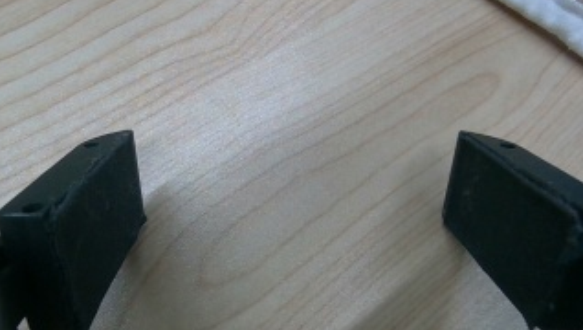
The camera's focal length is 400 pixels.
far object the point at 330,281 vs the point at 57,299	the point at 330,281
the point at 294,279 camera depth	97 mm
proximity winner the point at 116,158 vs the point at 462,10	the point at 116,158
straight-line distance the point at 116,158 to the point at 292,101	54 mm
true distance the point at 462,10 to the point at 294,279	105 mm
